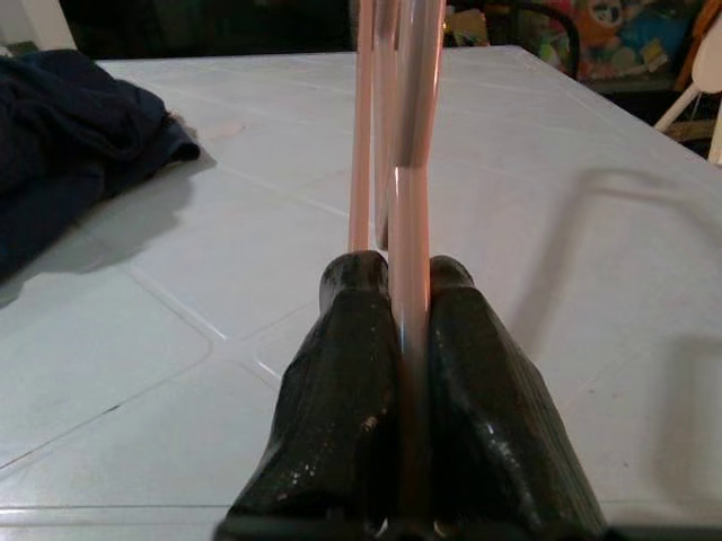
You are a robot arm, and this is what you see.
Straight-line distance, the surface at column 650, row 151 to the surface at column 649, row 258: 0.188 m.
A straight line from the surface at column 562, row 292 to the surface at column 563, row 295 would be 0.003 m long.
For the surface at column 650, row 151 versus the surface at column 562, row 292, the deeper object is the surface at column 650, row 151.
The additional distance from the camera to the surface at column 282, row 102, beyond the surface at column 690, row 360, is 0.350 m.
